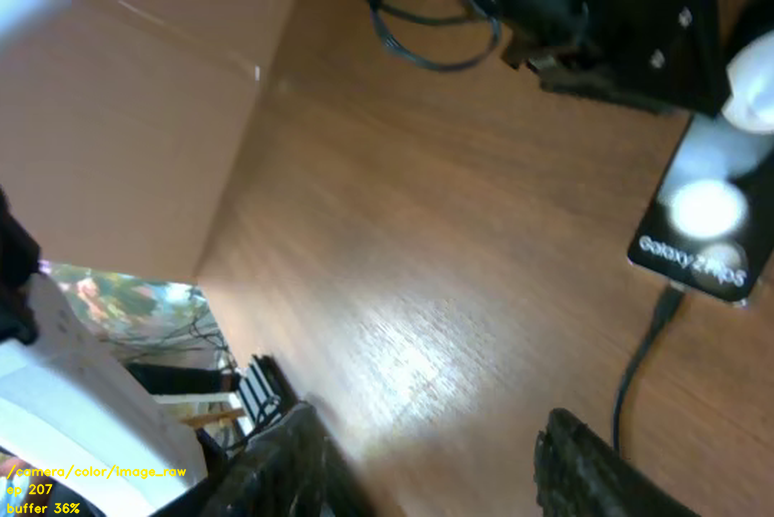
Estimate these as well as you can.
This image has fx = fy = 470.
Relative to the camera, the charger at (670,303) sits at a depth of 26.8 centimetres.
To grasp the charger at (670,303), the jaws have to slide right.
